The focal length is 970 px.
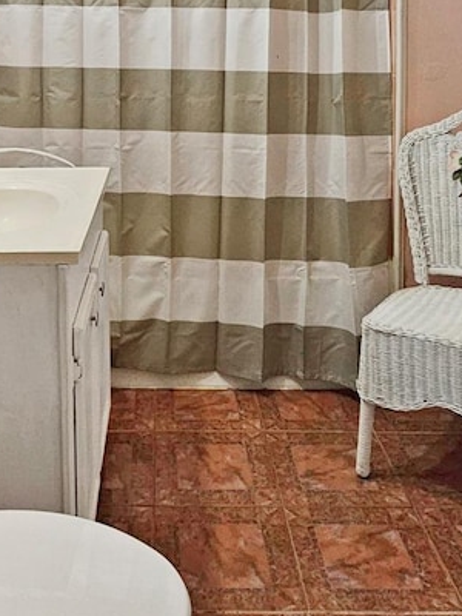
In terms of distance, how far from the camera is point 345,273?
3226 millimetres

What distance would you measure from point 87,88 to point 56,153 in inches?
9.3

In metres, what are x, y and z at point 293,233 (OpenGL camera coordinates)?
(0.21, 0.25, -3.22)

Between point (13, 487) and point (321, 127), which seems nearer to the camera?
point (13, 487)

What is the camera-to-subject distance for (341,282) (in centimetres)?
324

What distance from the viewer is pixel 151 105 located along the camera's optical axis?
309 centimetres

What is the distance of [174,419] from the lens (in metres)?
3.09

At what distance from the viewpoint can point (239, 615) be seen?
2132mm

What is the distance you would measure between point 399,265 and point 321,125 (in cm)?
52

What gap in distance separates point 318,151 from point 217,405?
2.92 feet

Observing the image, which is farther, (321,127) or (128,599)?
(321,127)

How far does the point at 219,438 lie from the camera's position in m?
2.98

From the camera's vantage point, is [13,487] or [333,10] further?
[333,10]

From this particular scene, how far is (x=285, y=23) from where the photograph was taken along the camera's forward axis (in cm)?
306

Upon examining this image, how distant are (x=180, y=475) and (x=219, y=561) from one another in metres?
0.44

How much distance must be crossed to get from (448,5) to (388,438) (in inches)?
52.5

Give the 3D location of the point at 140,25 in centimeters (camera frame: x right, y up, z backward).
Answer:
(-29, 91, -303)

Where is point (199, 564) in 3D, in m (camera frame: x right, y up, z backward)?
(-0.08, -0.58, -2.31)

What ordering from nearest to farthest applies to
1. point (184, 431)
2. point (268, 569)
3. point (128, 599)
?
point (128, 599) < point (268, 569) < point (184, 431)

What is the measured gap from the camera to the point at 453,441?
9.74 ft

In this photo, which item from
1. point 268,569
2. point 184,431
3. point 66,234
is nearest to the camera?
point 66,234

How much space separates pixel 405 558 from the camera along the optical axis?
237 cm

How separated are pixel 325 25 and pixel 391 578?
67.2 inches
